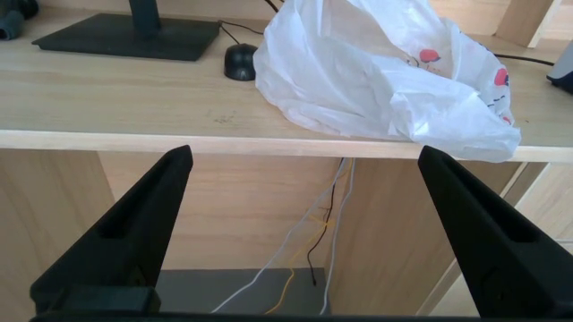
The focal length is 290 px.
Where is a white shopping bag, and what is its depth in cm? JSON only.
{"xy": [385, 72], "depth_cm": 19.8}
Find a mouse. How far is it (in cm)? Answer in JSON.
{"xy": [239, 61], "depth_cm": 35.8}
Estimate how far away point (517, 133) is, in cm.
19.9
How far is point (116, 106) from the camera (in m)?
0.289
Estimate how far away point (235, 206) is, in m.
0.892
